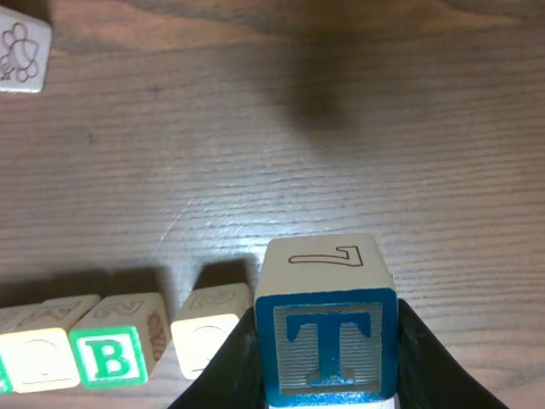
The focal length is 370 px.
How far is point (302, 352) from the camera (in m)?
0.081
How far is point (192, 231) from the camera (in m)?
0.180
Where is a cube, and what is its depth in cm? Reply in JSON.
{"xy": [122, 335], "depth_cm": 15.8}
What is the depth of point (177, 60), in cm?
16.1
